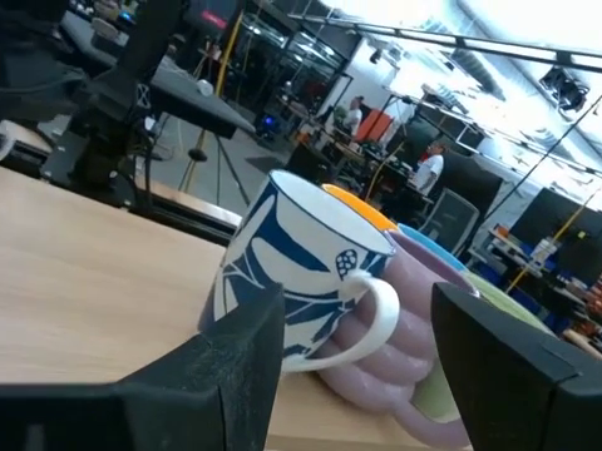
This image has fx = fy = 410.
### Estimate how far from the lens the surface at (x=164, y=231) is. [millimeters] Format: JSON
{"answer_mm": 341}

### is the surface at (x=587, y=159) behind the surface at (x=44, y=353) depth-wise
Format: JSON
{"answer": true}

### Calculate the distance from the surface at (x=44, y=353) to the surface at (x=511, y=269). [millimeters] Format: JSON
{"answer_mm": 3242}

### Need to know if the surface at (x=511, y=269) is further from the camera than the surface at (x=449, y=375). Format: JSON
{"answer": true}

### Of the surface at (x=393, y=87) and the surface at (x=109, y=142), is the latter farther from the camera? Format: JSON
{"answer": false}

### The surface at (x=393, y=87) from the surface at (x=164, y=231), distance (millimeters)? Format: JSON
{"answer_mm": 4827}

